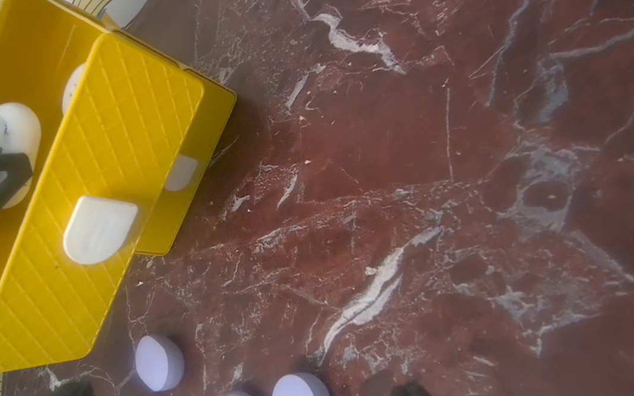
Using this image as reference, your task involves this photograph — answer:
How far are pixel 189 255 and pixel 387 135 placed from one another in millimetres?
237

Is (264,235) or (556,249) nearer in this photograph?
(556,249)

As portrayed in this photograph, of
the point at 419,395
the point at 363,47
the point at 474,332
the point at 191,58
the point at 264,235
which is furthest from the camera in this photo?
the point at 191,58

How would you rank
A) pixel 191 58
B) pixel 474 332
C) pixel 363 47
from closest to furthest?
pixel 474 332 < pixel 363 47 < pixel 191 58

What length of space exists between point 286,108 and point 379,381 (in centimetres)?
22.2

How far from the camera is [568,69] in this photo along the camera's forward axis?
0.849 ft

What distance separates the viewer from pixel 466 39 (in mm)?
293

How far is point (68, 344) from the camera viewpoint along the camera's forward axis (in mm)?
226

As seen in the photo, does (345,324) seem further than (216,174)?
No

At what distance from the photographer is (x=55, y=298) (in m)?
0.205

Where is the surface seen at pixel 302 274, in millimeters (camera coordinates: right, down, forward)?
(-15, 57, 336)

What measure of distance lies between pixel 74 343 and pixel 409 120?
0.867 ft

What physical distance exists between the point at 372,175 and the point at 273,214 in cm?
9.8

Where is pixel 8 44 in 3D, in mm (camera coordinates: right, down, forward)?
(-229, -107, 256)

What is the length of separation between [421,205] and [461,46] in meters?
0.105

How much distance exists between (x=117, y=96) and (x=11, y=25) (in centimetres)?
16.0

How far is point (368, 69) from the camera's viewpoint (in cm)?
33.4

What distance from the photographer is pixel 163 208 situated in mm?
402

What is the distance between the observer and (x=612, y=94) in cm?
24.6

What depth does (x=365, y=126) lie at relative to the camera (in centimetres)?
32.6

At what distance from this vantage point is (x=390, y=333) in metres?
0.289

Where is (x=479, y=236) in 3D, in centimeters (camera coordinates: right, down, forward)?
(9.4, 2.1, 26.9)

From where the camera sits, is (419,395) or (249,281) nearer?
(419,395)
